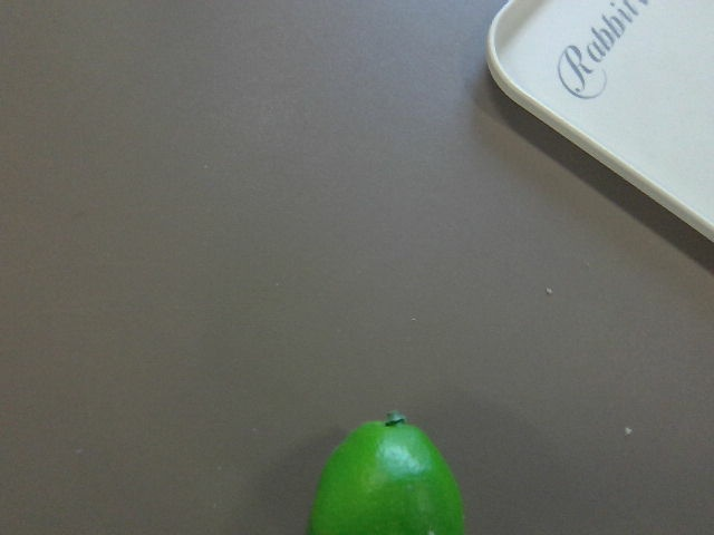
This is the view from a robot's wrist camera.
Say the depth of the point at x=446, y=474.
16.3 cm

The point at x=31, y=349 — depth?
19.9 cm

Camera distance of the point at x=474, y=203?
23.4 cm

